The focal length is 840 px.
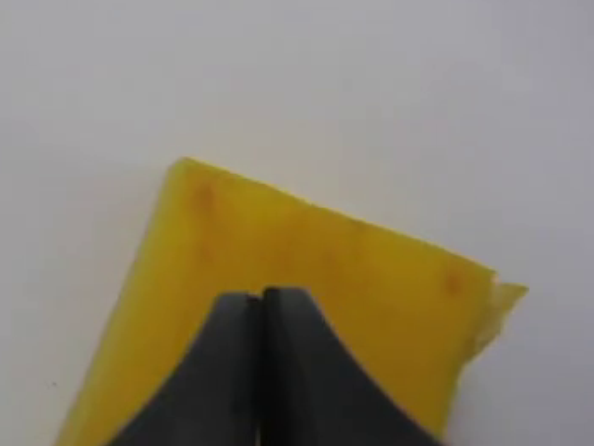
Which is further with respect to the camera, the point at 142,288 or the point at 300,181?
the point at 300,181

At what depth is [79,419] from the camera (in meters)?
0.24

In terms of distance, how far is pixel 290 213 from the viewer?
229mm

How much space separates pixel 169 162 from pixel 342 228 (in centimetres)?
7.7

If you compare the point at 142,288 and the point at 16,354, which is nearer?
the point at 142,288

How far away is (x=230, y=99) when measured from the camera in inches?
11.18

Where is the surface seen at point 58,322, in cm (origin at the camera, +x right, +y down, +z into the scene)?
(-7.8, 3.3, 27.5)

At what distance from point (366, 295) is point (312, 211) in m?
0.03

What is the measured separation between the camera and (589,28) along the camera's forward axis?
1.020 ft

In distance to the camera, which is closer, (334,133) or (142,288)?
(142,288)

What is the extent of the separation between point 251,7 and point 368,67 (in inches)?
1.83

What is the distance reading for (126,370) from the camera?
0.734 ft

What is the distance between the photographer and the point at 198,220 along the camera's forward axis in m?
0.22

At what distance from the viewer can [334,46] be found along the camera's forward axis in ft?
0.95

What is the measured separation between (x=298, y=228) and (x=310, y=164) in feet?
0.22

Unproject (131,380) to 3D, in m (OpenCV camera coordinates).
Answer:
(-0.044, 0.041, 0.223)

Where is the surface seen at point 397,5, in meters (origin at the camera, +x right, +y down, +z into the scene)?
(0.036, -0.077, 0.295)

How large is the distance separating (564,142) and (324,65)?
0.09 meters

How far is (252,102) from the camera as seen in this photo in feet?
0.94

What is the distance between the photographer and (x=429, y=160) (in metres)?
0.30

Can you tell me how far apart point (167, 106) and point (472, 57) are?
111 millimetres
